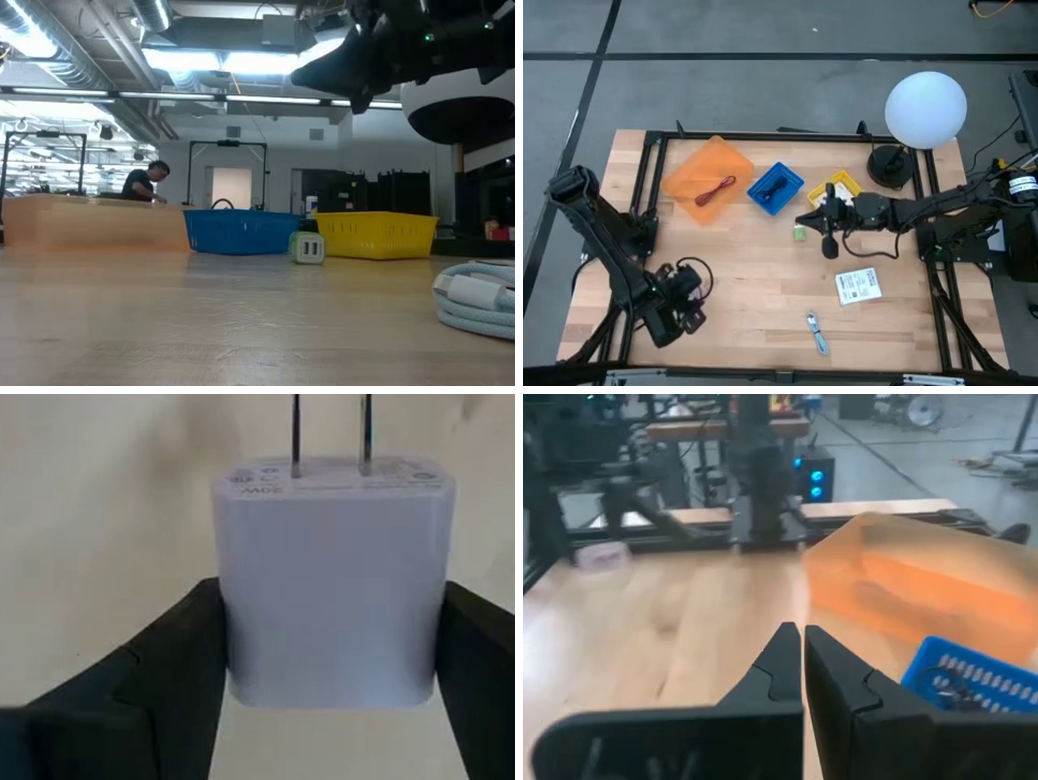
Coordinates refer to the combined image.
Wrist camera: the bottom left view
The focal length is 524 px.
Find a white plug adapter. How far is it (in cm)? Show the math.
Location: (333, 580)
Opposite edges: (217, 547), (449, 547)
Size in pixels = 449 − 217 = 232 px
Actual size ≈ 4.0 cm
Depth = focal length × actual size ÷ size in pixels = 524 × 4.0 ÷ 232 = 9.0 cm
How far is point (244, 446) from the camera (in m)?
0.21
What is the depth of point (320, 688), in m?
0.10
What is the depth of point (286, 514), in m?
0.09
